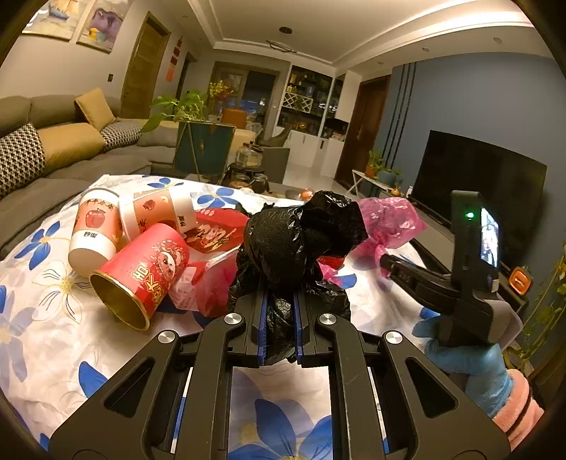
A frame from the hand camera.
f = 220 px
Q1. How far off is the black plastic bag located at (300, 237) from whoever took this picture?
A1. 0.10 metres.

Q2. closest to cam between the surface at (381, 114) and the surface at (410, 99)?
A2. The surface at (410, 99).

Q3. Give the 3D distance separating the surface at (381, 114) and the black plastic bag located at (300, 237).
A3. 3.88 metres.

